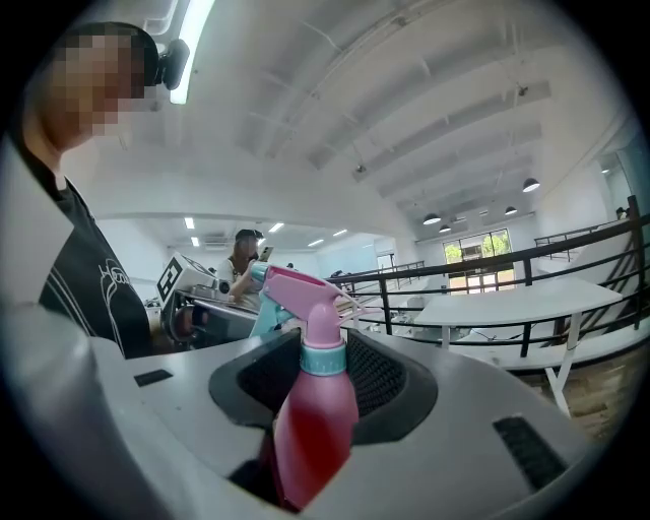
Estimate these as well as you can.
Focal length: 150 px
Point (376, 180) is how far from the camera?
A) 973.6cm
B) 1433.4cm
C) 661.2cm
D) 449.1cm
D) 449.1cm
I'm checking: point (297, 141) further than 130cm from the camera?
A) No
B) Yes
B) Yes
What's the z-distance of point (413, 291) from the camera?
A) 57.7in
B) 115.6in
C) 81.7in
A) 57.7in
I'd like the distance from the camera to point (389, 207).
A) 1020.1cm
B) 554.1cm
B) 554.1cm
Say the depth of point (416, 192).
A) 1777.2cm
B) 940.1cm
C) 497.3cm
C) 497.3cm
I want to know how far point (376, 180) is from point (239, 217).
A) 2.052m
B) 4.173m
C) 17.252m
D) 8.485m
B) 4.173m
